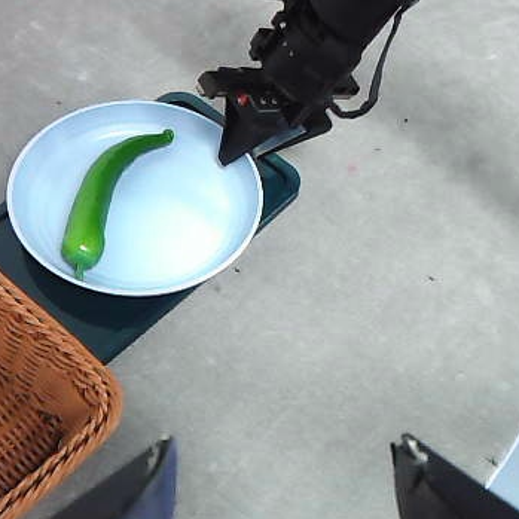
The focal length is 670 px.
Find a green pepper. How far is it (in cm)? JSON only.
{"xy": [84, 243], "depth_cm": 51.8}
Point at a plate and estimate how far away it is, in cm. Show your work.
Location: (185, 210)
Edge pixels: (6, 198), (262, 198)
Apparent size = 262 - 6 = 256 px
Real size: about 20.3 cm
Depth = focal length * real size / apparent size = 670 * 20.3 / 256 = 53.1 cm
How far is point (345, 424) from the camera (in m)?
0.501
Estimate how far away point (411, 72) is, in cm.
70.9
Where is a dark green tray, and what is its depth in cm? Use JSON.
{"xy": [106, 321], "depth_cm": 51.7}
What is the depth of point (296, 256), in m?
0.573
